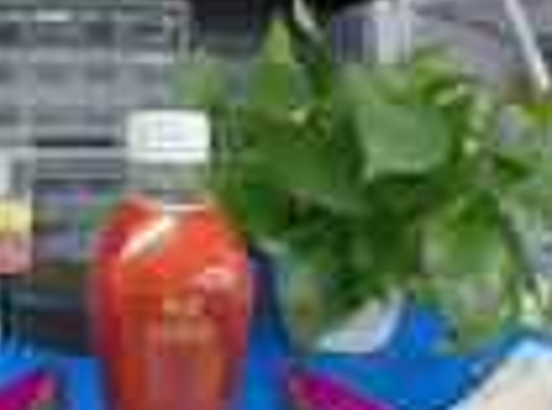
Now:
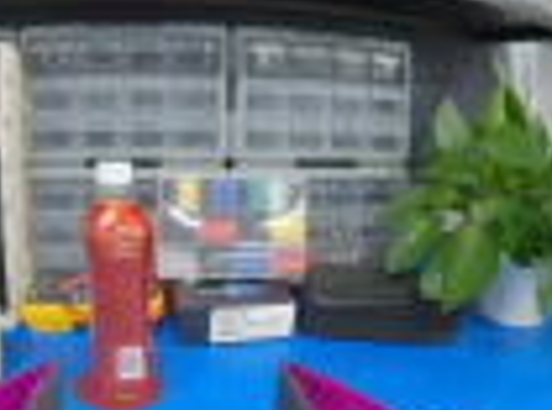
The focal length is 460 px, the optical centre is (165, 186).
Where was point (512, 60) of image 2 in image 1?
[374, 27]
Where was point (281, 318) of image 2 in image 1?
out of view
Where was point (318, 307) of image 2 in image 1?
[22, 307]
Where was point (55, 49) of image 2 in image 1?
out of view
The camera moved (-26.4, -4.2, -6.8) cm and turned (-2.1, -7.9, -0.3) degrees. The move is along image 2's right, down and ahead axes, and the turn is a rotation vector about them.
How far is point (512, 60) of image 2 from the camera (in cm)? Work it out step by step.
Match in image 1: (374, 27)
Lens distortion: too large to triangulate
Depth ≈ 76.1 cm
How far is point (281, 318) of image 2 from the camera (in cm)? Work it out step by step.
Match in image 1: out of view, so can't triangulate
Depth ≈ 52.2 cm
